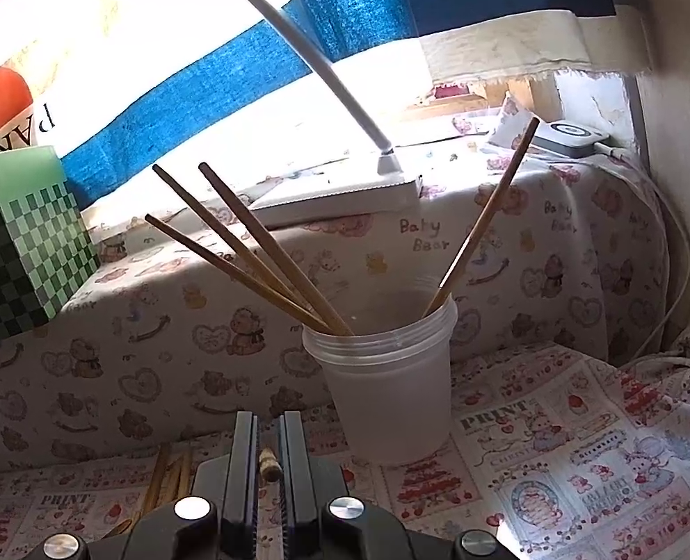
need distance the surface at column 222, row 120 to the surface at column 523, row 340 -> 33.8 centimetres
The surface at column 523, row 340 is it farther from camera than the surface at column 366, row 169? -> yep
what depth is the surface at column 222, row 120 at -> 36.6 centimetres
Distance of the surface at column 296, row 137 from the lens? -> 38.1 centimetres
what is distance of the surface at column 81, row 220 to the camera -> 34.9 centimetres
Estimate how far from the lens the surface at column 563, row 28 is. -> 25.6 centimetres
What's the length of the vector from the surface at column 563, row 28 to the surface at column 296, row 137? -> 25.9 centimetres
